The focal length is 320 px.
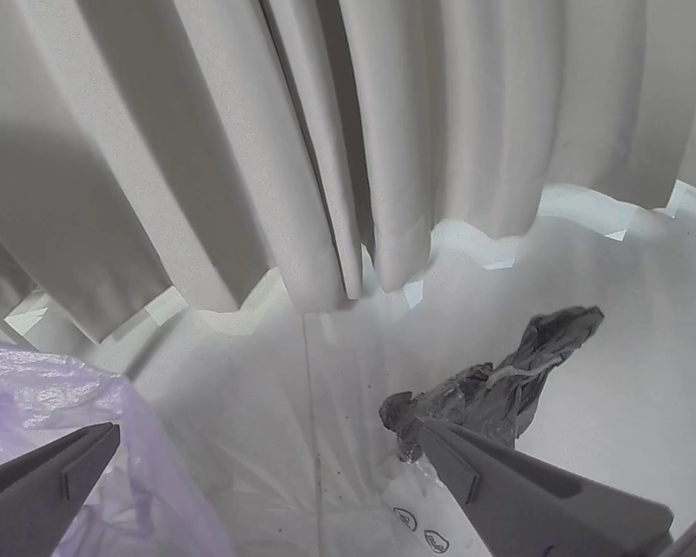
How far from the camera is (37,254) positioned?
0.270m

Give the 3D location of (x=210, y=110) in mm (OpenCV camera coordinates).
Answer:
(-126, -164, 268)

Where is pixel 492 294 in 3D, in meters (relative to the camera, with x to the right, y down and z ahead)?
(0.176, 0.019, 0.390)

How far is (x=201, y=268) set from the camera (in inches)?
13.10

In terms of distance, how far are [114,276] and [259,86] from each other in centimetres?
33.5

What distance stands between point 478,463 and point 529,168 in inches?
14.26

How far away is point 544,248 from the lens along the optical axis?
1.406 feet

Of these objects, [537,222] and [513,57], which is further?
[537,222]

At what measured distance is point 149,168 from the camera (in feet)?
0.776

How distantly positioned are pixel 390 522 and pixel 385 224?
0.861 feet

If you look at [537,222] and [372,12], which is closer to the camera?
[372,12]

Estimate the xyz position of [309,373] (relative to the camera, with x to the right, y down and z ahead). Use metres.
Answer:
(-0.039, 0.104, 0.346)

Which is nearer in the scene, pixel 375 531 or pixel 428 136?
pixel 375 531

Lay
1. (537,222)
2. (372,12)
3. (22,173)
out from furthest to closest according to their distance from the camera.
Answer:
(537,222) → (22,173) → (372,12)

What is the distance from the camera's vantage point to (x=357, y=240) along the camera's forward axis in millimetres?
316

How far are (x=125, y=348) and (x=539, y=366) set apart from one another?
1.597ft

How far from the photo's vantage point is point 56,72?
0.207 meters

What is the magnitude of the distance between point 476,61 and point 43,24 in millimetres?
407

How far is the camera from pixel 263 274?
1.351 ft

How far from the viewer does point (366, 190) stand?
0.304 m

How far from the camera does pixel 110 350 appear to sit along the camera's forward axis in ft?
1.289

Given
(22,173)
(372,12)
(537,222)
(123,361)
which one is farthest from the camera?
(537,222)

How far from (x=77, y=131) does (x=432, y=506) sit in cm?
48.2
